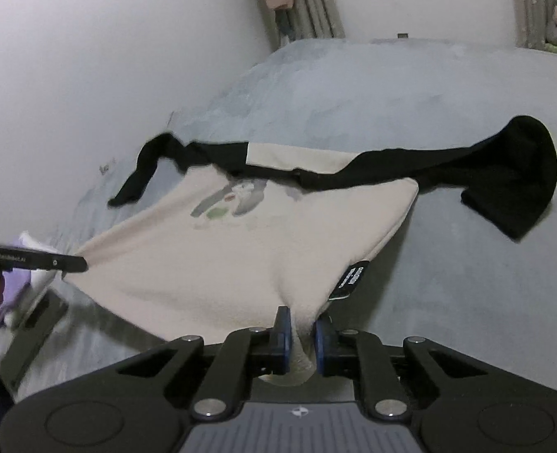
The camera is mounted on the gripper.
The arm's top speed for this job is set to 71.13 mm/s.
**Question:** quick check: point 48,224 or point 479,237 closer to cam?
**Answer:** Point 479,237.

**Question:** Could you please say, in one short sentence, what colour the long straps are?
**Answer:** The long straps are black.

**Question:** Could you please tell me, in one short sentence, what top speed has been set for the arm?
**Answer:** The arm's top speed is set to 71.13 mm/s.

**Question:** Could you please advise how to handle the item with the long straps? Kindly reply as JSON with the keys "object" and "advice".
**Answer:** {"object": "item with long straps", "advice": "Move it slowly and smooth it flat, keeping the straps from tangling or snagging."}

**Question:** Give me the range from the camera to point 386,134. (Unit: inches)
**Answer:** 19.0 inches.

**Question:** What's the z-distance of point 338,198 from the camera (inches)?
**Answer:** 13.5 inches.

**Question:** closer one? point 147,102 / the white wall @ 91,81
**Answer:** The white wall @ 91,81.

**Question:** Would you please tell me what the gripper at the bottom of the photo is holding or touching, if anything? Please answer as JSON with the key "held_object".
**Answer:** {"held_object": "beige fabric item"}

